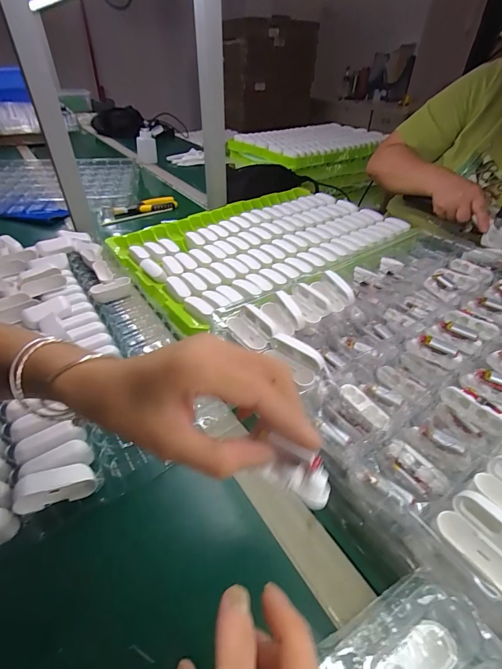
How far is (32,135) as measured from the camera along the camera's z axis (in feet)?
4.50

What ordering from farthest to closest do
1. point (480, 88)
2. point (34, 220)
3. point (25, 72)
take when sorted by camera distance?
point (34, 220)
point (480, 88)
point (25, 72)

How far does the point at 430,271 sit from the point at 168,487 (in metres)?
0.49

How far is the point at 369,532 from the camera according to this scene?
29.5cm

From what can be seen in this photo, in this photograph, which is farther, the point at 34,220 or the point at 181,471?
the point at 34,220

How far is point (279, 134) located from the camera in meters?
1.32

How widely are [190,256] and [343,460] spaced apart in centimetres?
46.2

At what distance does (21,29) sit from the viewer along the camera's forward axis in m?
0.50

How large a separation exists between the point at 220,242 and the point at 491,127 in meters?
0.62

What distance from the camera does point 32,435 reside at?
0.35 metres

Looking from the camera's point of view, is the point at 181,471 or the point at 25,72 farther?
the point at 25,72

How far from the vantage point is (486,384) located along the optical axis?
0.36m

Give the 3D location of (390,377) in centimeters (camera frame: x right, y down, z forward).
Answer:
(16.8, 5.2, 40.2)

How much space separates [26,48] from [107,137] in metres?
1.20

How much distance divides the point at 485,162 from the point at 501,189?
70mm

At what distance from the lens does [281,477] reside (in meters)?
0.19

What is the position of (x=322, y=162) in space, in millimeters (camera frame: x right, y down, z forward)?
(240, -575, 1115)

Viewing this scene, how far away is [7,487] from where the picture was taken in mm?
315

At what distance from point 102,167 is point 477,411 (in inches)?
50.49

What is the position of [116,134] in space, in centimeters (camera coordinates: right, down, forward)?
(-62.0, -92.2, 154.3)

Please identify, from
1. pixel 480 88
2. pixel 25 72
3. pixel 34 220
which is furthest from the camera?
pixel 34 220

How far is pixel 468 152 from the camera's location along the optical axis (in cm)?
72.3

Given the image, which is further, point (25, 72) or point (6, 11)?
point (25, 72)
